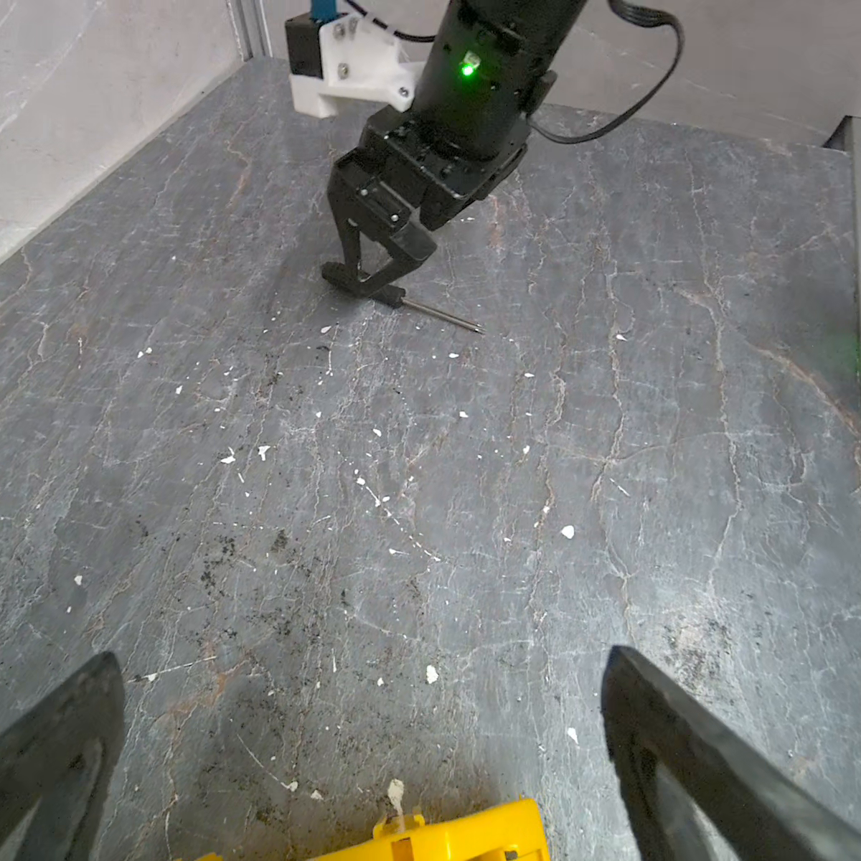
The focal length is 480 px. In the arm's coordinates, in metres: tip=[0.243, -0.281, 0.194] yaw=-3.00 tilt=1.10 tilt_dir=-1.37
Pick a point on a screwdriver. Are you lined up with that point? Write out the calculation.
Screwdriver: pixel (427, 308)
Spot straight below the gripper: (401, 756)
Gap right in the picture: about 0.038 m
Gap up in the picture: about 0.289 m
Picture right, in the arm's axes = (cos(yaw), sin(yaw)) = (cos(-3.00), sin(-3.00)) = (-0.990, -0.141)
Picture up, in the arm's axes = (-sin(yaw), cos(yaw)) = (0.141, -0.990)
Move = gap right * picture right + gap up * picture up = 0.038 * (-0.990, -0.141) + 0.289 * (0.141, -0.990) = (0.003, -0.291) m
New position = tip + move = (0.243, -0.281) + (0.003, -0.291) = (0.246, -0.572) m
Length of the move = sqrt(0.003^2 + (-0.291)^2) = 0.291 m
Lined up (within 0.02 m)? 0.291 >= 0.02, so no
